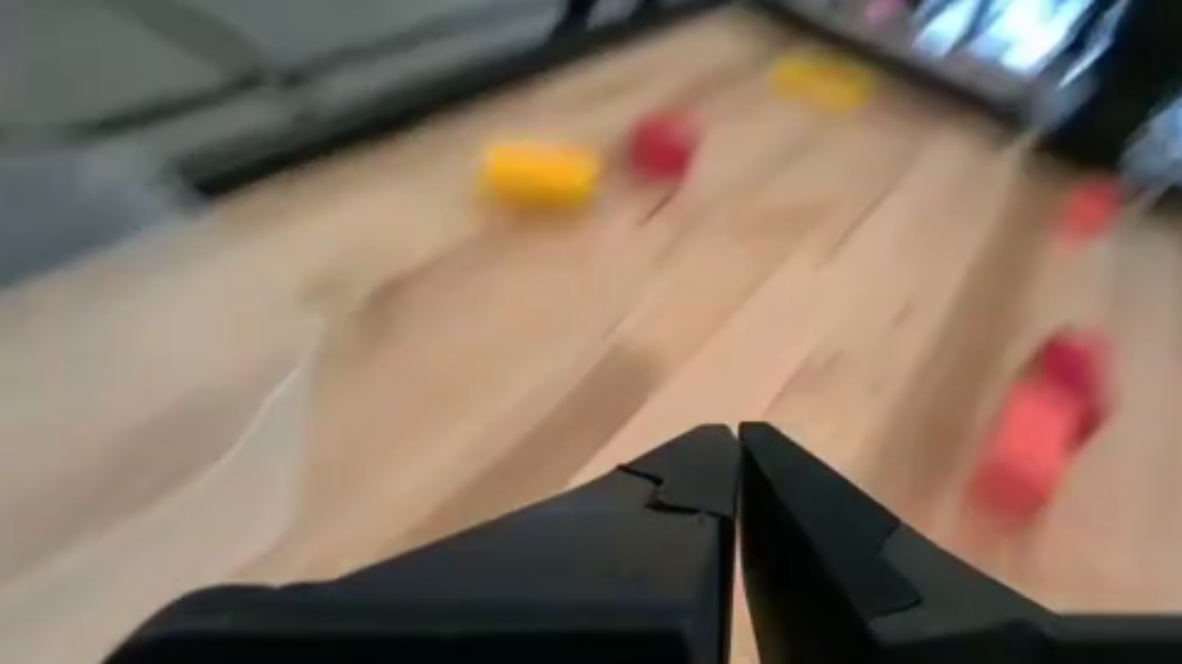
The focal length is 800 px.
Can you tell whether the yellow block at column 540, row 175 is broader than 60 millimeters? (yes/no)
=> No.
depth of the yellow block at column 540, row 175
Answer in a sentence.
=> The z-distance from the camera to the yellow block at column 540, row 175 is 434 millimeters.
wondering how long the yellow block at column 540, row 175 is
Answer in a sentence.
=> Measured along its longest side, the yellow block at column 540, row 175 is about 60 millimeters.
